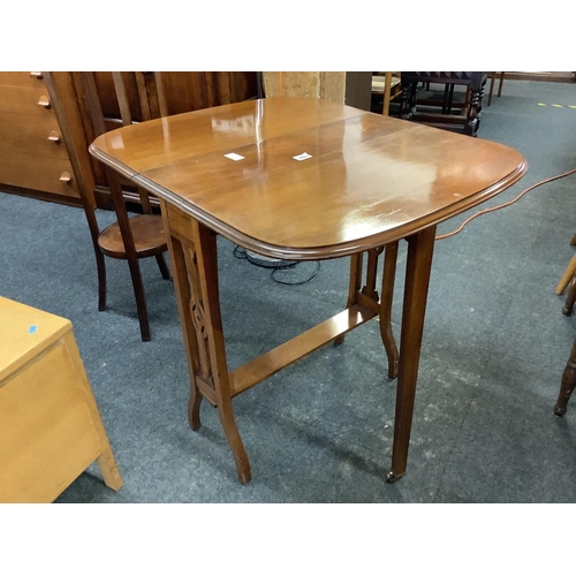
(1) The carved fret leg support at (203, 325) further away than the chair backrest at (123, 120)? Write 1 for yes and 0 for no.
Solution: 0
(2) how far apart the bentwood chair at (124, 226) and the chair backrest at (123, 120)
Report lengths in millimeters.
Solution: About 290 mm.
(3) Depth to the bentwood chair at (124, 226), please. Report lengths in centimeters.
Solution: About 209.7 cm.
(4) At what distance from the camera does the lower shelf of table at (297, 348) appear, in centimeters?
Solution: About 192.0 cm.
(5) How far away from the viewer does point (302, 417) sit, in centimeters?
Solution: About 197.7 cm.
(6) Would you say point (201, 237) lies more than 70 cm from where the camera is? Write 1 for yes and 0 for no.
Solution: 1
